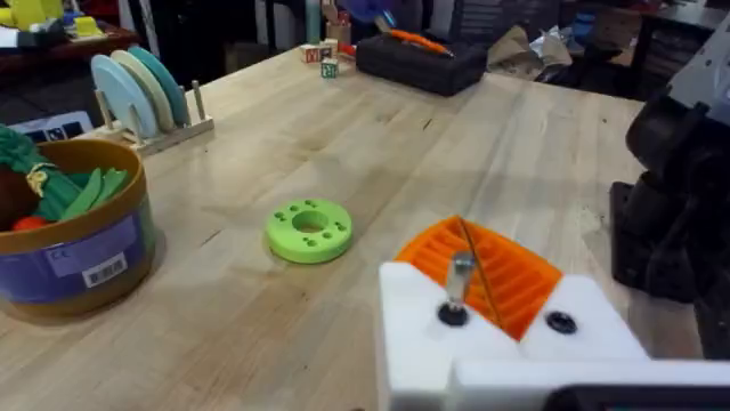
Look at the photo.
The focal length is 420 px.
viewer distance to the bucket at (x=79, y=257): 0.30 meters
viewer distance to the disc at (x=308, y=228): 0.44 meters
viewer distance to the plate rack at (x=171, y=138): 0.58 meters
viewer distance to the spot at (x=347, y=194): 0.50 meters
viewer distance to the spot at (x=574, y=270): 0.42 meters
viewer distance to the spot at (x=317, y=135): 0.63 meters
